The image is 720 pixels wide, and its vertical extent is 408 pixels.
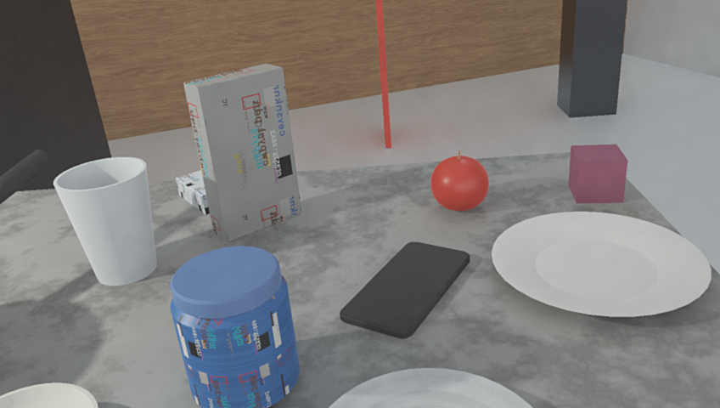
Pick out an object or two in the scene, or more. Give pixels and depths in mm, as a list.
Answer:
- jar (235, 328): 431 mm
- box (244, 149): 703 mm

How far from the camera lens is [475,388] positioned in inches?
17.95

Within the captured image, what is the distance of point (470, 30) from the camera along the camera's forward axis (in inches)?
177.59

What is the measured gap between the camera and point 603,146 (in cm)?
75.7

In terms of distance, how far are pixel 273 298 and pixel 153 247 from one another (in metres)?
0.275

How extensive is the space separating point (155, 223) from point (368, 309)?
1.155 feet

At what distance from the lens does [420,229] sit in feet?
2.347

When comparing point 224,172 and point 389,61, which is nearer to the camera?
point 224,172

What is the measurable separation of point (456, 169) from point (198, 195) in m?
0.328

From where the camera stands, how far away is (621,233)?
25.66 inches

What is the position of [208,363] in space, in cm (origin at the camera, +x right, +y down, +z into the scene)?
(-10.7, 11.3, 44.4)

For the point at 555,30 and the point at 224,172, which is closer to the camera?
the point at 224,172

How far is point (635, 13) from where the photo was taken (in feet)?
15.710

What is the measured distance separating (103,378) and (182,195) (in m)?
0.368

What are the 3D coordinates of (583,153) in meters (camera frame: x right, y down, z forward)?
(0.266, -0.060, 0.743)

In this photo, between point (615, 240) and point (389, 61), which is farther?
point (389, 61)

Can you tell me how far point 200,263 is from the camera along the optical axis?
473 mm

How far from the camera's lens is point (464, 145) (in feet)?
11.163
